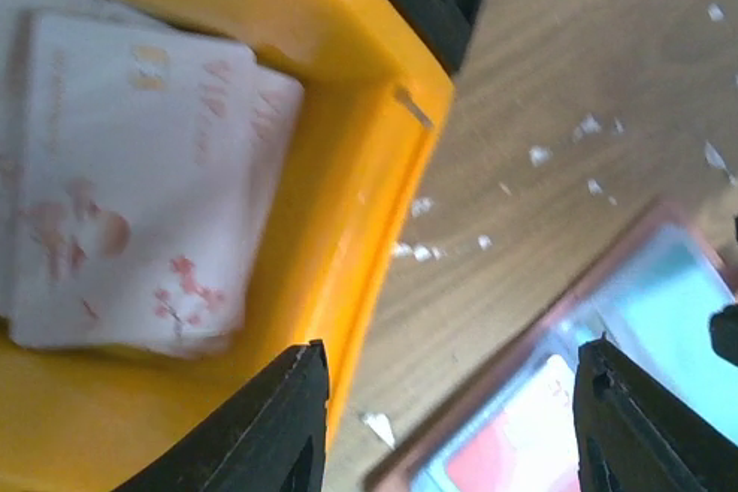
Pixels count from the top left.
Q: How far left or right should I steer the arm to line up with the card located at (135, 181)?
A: 86 mm left
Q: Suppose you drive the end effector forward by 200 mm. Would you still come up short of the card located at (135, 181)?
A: no
